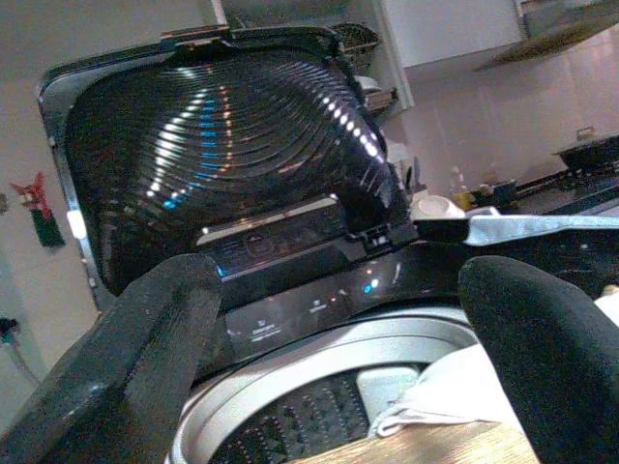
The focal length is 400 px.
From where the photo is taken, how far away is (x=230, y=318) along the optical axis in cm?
59.0

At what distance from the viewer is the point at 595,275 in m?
0.356

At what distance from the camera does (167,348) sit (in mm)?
72

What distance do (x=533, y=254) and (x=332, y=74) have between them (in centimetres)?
42.6

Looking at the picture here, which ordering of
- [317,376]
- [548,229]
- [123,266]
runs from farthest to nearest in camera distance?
[317,376] > [123,266] > [548,229]

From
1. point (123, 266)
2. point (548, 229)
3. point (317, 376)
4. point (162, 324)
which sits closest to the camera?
point (162, 324)

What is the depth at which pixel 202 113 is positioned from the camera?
571 mm

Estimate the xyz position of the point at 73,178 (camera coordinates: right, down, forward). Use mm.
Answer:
(-338, -71, 546)

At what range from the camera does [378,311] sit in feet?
2.249

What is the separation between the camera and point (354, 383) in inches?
29.92

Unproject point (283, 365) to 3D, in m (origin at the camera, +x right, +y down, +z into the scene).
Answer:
(-0.052, 0.241, 0.685)

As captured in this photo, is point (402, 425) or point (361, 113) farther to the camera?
point (361, 113)

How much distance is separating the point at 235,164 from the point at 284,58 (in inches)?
8.49

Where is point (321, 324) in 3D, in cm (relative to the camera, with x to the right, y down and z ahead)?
(1.3, 15.4, 63.1)

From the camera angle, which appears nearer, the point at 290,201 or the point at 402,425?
the point at 402,425

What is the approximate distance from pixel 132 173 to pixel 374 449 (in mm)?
466

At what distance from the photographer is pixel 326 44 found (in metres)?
0.686

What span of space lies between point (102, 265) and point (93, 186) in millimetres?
111

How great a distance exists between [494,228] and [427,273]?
154mm

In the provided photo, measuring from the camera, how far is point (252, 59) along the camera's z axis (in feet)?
2.048

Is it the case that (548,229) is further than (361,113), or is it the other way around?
(361,113)

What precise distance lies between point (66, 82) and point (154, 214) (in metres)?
0.249

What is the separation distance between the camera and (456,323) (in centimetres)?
56.9
